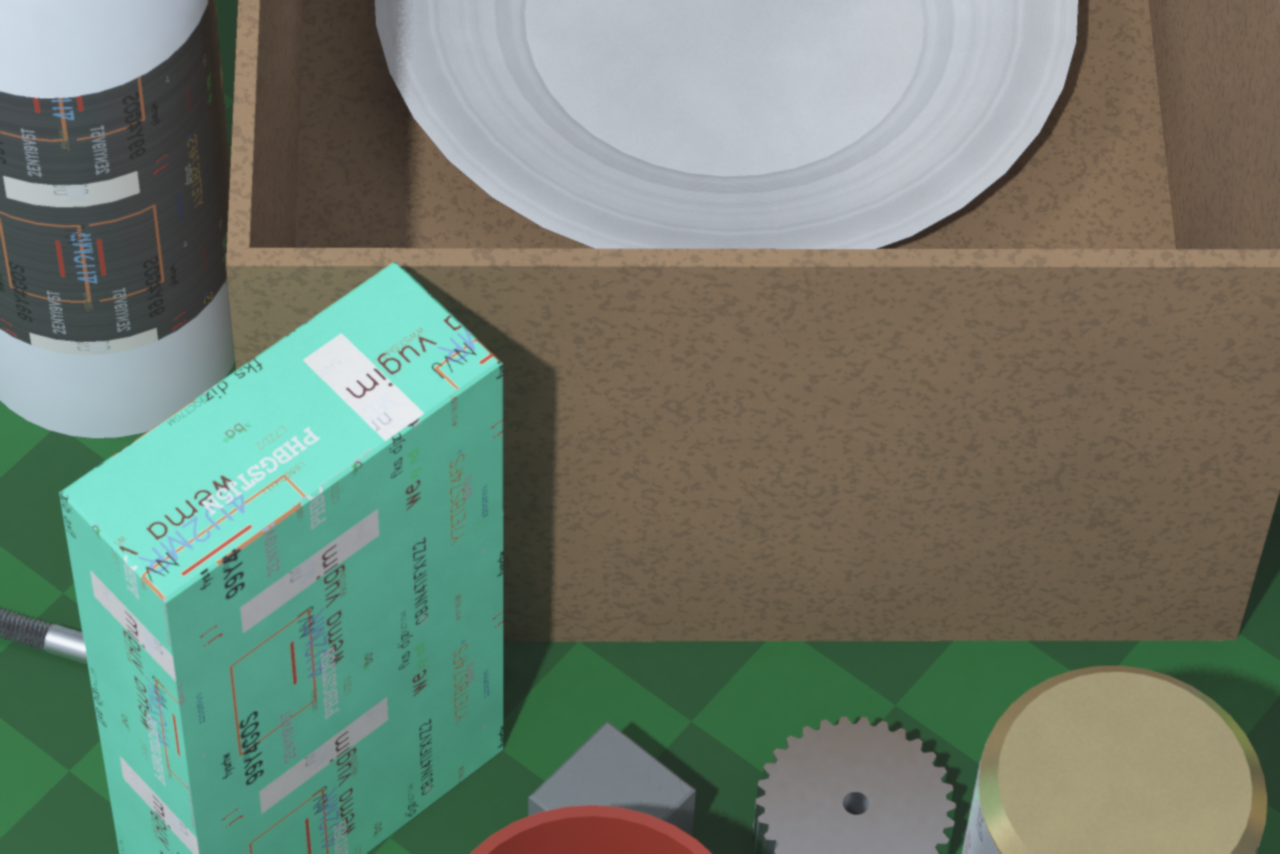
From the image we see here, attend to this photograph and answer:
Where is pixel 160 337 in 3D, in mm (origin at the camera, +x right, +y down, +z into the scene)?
(-128, -24, 1097)

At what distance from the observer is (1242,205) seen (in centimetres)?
106.4

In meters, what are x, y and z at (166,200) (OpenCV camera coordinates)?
(-0.121, -0.058, 1.053)

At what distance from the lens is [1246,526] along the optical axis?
1.054 meters

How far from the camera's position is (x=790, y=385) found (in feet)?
3.270

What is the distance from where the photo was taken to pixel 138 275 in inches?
42.14

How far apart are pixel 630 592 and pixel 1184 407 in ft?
0.522

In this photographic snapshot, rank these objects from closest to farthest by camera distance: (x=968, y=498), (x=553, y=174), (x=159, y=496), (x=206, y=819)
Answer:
(x=159, y=496), (x=206, y=819), (x=968, y=498), (x=553, y=174)

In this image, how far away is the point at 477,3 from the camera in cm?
120.0

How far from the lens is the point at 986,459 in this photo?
102.6 centimetres

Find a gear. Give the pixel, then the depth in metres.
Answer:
[853,794], 1.051 metres

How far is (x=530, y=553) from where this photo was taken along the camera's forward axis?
3.473 feet

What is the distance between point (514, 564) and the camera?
3.487 ft

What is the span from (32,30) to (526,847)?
0.227 m

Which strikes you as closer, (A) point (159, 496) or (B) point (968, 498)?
(A) point (159, 496)

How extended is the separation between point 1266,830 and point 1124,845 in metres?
0.152

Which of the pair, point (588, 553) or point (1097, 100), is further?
point (1097, 100)

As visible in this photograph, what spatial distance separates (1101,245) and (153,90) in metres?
0.296
